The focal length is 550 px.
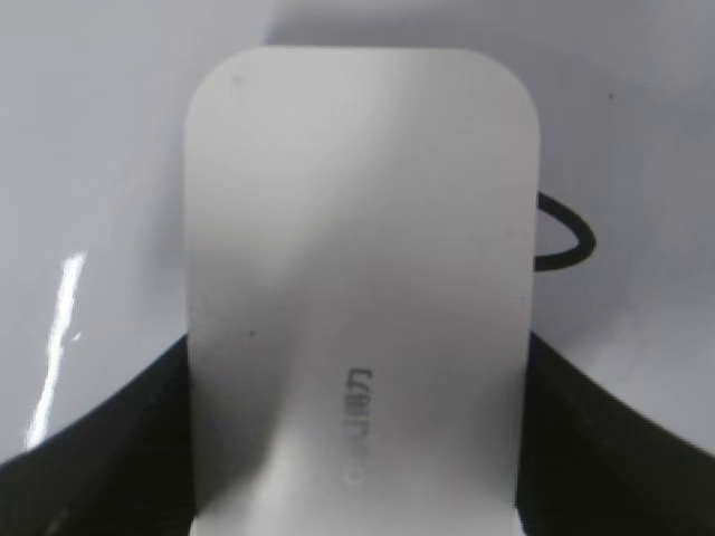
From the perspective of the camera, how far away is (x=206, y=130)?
90mm

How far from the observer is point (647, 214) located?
13.3 cm

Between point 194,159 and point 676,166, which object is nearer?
point 194,159

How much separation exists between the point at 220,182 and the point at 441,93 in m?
0.04

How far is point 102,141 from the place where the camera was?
0.15 m

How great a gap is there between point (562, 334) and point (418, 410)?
0.06 metres

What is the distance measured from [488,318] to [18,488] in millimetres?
70

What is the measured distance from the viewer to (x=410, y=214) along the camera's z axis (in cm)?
9.0

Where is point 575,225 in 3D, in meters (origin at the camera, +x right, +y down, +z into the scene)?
(0.053, -0.006, 0.136)

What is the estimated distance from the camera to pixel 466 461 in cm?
9.6

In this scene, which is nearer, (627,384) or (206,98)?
(206,98)

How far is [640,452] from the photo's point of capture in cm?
7.3

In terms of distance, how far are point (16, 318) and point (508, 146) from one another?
156 millimetres

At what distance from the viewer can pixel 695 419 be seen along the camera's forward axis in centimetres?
14.0

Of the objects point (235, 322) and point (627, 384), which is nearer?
point (235, 322)

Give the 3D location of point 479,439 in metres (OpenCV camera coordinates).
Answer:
(0.021, 0.033, 0.095)

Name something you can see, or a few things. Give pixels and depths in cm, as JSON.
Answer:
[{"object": "eraser", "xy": [358, 280], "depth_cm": 9.1}, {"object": "short black curved stroke", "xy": [587, 239], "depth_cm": 13.6}]

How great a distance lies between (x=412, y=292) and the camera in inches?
3.58
